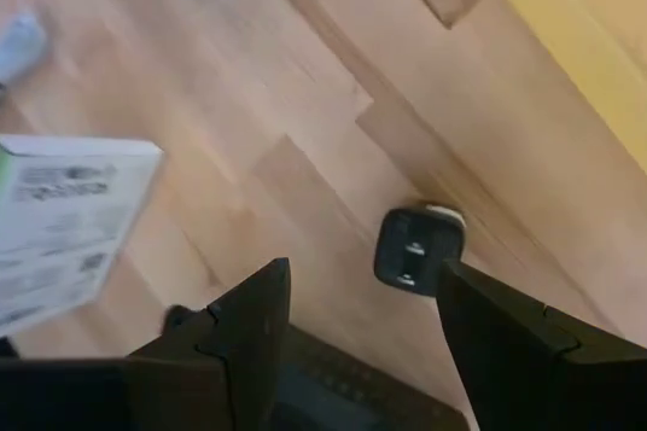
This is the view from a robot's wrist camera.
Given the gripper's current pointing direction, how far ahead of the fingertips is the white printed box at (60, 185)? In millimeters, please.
75 mm
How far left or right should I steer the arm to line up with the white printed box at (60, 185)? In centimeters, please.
left: 13.5 cm
